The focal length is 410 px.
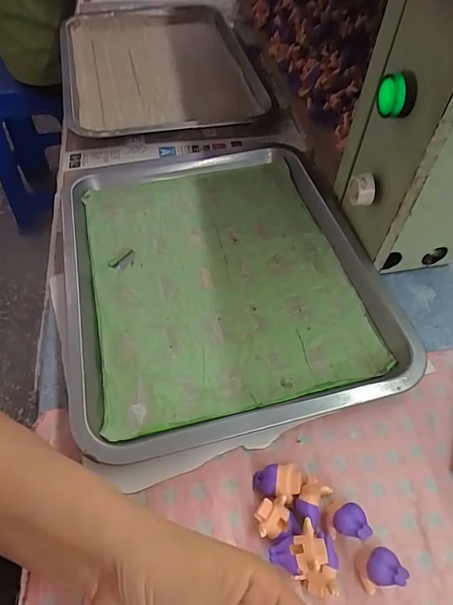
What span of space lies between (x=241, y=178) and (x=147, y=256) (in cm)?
16.4

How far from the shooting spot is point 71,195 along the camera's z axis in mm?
441

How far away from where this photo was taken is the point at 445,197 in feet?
1.087

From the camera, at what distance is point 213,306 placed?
1.204 feet

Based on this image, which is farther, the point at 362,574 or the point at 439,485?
the point at 439,485

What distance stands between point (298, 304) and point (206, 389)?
4.51 inches

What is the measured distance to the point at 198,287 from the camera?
37.8 cm

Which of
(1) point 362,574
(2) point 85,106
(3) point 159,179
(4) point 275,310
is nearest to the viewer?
(1) point 362,574

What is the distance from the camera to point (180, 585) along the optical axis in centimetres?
18.2

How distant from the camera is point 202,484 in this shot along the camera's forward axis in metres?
0.281

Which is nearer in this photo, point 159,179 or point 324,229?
point 324,229

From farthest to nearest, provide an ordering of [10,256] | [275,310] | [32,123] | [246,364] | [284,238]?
1. [32,123]
2. [10,256]
3. [284,238]
4. [275,310]
5. [246,364]

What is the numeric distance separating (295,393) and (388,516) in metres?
0.099

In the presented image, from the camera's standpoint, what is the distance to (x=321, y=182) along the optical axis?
46.8cm

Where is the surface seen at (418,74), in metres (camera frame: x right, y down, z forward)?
(0.136, -0.161, 0.292)

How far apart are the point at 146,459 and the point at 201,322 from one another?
12.6 cm

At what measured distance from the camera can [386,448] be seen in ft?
0.968

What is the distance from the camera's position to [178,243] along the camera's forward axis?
411mm

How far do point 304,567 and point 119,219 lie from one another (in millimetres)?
352

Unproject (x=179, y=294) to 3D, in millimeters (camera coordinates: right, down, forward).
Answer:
(-43, -7, 372)

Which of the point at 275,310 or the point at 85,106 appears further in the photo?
the point at 85,106

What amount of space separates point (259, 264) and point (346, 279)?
0.082m

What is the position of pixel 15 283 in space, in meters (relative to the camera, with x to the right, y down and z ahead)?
(-0.710, -0.063, 1.391)
